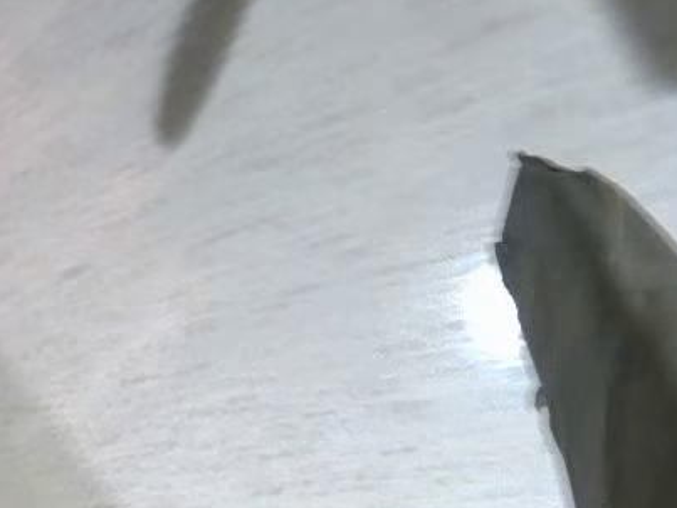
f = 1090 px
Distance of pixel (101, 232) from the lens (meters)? 0.291 meters
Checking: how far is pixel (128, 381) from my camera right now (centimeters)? 31.1 centimeters
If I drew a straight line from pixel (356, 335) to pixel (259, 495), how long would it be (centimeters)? 6.6 centimeters
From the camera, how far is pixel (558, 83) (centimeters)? 23.3 centimeters
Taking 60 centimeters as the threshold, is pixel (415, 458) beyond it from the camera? no
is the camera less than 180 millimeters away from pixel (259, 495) no
